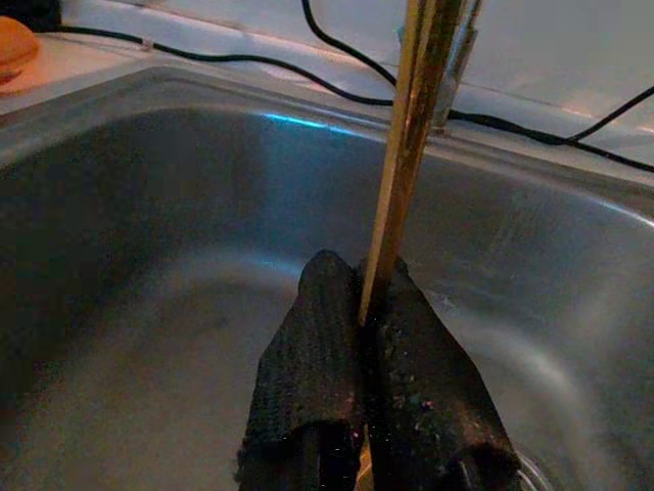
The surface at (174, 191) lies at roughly 34.0 cm from the camera.
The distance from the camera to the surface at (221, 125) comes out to 34.3 cm.
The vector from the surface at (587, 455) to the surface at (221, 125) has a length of 40.1 cm.
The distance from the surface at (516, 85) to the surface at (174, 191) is 33.6 cm.
